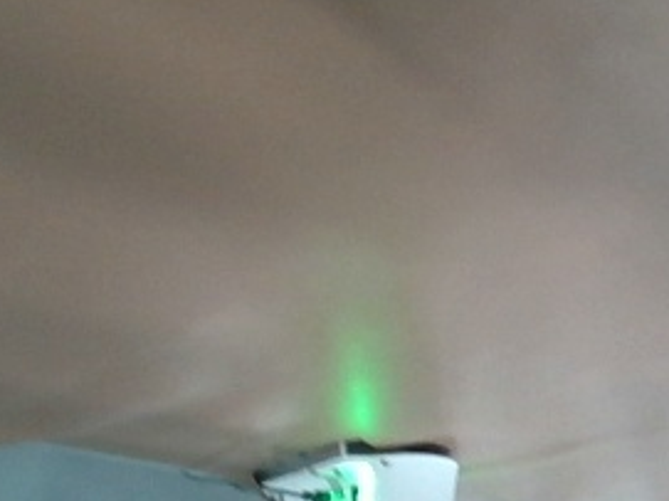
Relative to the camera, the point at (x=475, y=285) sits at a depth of 62 cm.
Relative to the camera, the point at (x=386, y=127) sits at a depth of 45 cm.
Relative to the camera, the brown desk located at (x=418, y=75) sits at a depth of 42 cm.
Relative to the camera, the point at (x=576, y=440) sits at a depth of 100 cm.
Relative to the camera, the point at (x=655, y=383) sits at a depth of 83 cm.
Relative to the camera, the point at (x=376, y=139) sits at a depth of 46 cm.
